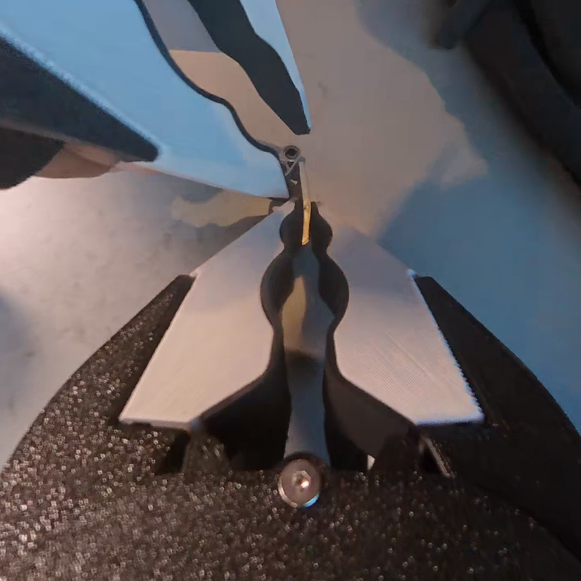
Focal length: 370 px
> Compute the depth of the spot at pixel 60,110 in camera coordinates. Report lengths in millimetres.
69
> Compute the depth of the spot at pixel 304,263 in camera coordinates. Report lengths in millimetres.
159
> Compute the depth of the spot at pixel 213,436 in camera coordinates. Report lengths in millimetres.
68
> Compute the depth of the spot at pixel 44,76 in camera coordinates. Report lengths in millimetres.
65
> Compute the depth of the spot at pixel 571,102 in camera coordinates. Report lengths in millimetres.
133
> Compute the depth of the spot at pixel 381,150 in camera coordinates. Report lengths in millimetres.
169
